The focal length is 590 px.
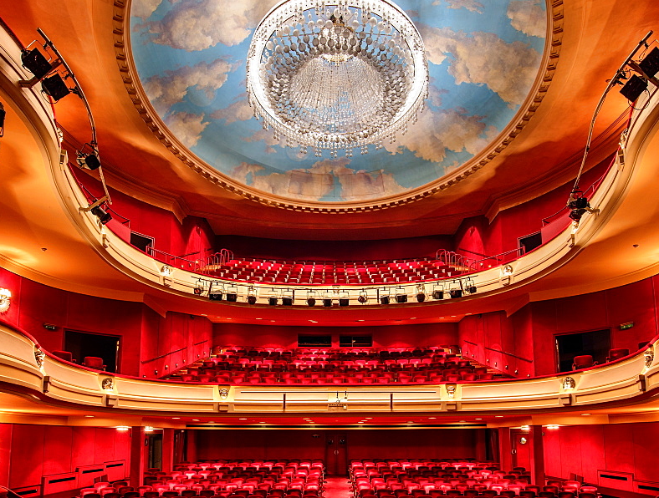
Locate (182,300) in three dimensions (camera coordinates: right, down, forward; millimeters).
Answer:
(-4296, 1498, 17498)

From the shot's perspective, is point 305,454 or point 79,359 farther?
point 305,454

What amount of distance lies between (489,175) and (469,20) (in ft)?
17.0

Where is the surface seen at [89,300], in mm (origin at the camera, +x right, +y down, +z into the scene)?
(-6397, 1365, 16001)

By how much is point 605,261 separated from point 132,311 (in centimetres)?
1237

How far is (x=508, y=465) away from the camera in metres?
17.1

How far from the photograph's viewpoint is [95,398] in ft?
40.1

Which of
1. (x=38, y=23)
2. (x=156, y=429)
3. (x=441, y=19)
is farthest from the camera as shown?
(x=156, y=429)

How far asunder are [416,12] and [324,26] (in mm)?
2500

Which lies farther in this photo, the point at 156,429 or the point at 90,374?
the point at 156,429

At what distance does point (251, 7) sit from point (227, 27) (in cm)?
84

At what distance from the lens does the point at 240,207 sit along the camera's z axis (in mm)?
20367

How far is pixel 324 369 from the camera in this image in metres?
17.8

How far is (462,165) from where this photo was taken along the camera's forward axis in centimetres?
1724

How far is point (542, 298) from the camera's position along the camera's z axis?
16.5 m

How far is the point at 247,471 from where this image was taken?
48.4 feet

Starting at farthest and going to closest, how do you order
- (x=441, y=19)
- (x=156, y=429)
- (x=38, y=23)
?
(x=156, y=429)
(x=441, y=19)
(x=38, y=23)

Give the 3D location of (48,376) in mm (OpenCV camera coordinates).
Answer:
(-4553, 2064, 9792)

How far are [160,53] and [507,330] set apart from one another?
12.6 m

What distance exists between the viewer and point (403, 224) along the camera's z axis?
22.0m

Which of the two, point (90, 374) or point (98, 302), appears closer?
point (90, 374)

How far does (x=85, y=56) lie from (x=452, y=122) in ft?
31.8

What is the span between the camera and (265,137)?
59.8 ft
